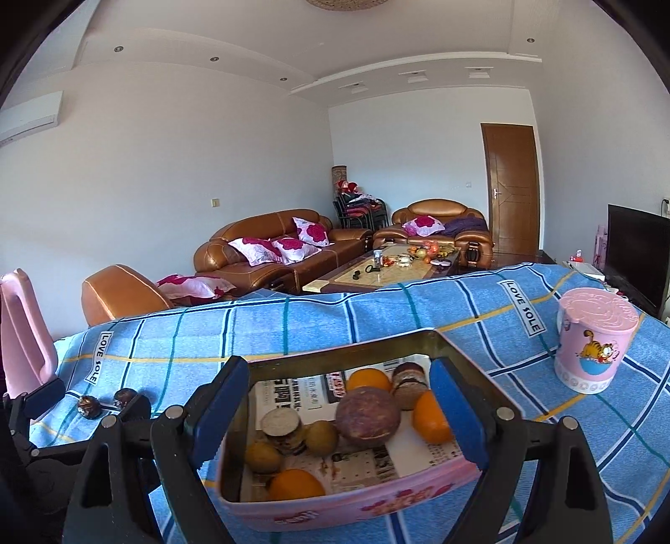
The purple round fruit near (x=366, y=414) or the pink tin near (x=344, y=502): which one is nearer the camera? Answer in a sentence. The pink tin is closest.
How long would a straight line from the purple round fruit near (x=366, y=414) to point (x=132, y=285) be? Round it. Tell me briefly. Around 1.2 meters.
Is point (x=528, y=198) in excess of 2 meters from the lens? yes
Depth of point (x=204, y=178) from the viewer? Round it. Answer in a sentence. The camera is 2.3 meters from point (x=204, y=178).
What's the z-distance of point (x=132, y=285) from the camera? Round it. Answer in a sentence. The camera is 0.9 meters from point (x=132, y=285).
